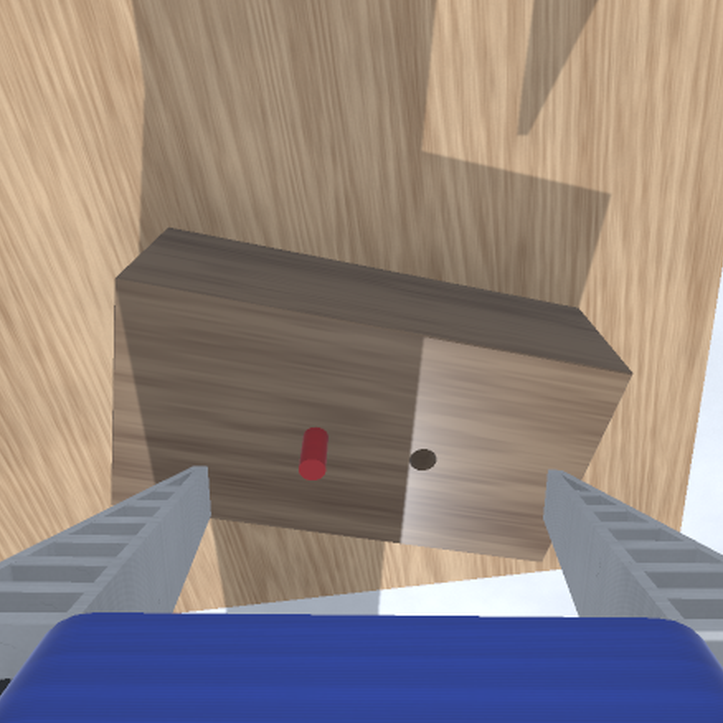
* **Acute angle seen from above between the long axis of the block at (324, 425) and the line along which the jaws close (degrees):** 12°
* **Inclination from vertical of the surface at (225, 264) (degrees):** 0°
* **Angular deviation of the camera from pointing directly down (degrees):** 30°
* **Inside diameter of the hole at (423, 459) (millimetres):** 10mm
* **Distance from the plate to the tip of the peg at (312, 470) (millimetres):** 17mm
